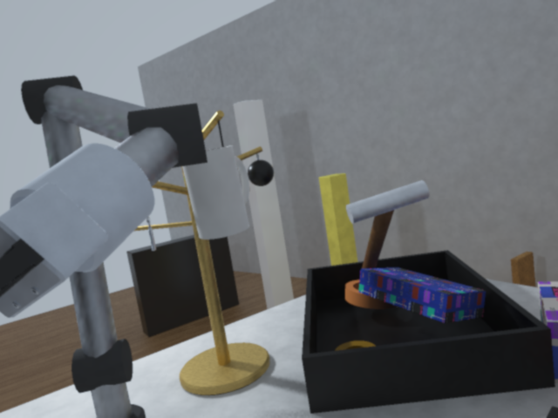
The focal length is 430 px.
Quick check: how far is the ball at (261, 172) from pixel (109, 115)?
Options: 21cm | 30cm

30cm

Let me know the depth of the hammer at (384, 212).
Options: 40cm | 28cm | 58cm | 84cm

58cm

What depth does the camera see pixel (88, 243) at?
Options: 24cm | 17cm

24cm

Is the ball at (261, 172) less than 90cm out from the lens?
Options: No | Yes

Yes

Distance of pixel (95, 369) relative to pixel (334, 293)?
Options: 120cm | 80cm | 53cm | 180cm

53cm

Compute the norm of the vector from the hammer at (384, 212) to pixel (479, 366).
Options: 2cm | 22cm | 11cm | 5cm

22cm

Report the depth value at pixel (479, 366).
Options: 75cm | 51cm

51cm

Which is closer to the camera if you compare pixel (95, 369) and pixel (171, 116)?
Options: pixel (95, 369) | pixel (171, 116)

pixel (171, 116)

